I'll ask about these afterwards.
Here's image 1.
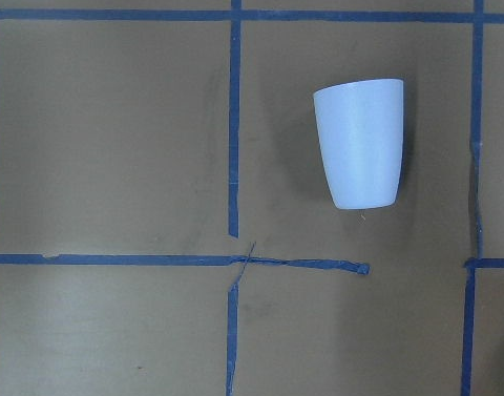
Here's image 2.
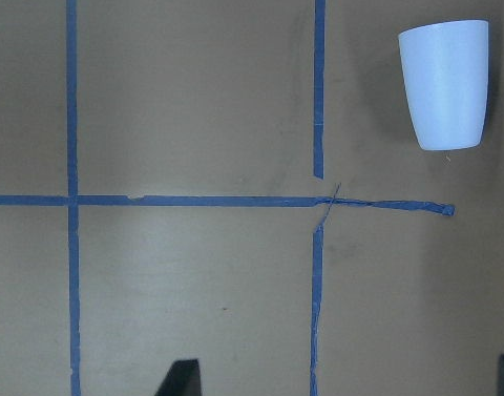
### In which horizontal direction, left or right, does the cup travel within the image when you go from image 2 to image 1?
left

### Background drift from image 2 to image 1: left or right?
left

